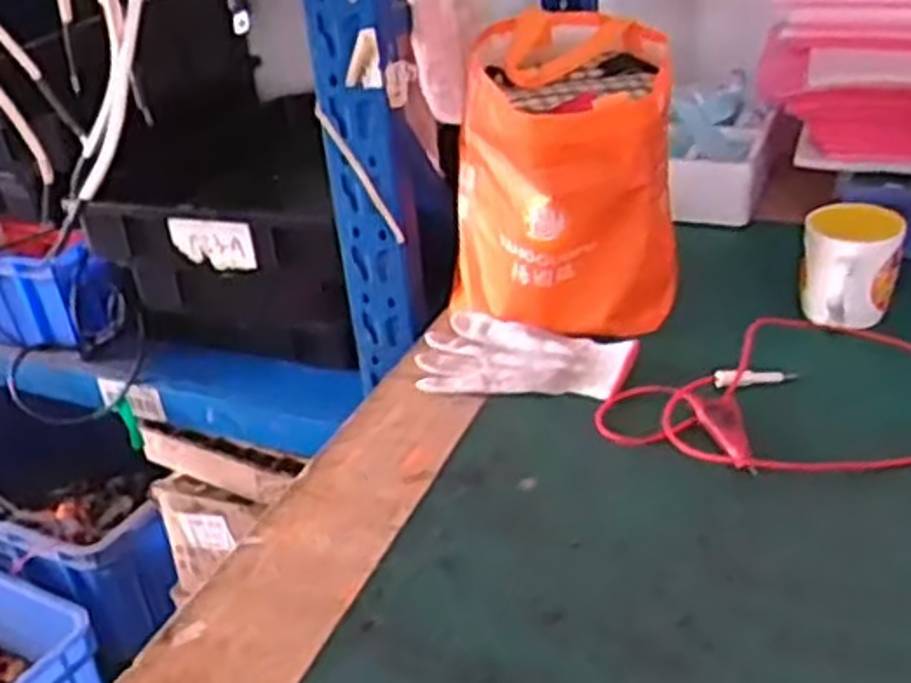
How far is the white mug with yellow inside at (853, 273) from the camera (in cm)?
93.8
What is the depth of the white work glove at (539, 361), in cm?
92.0
